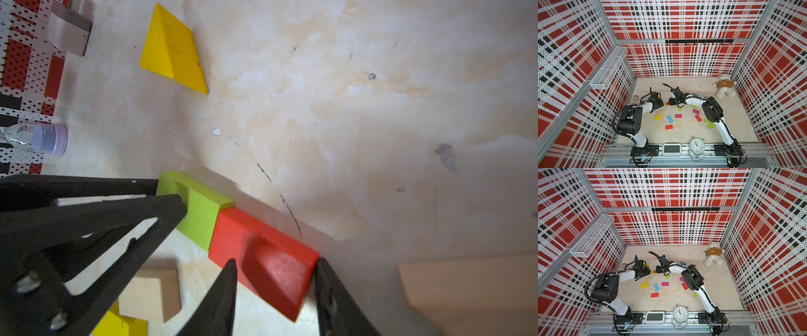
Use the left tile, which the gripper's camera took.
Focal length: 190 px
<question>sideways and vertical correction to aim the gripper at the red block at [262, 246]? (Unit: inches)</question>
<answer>0.2 inches to the left / 0.4 inches up</answer>
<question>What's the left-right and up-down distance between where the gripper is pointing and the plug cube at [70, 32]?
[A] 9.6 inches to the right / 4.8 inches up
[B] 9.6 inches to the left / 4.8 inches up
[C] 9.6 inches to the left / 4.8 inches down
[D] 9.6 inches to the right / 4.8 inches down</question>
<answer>B</answer>
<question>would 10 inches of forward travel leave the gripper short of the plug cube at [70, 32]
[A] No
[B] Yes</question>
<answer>A</answer>
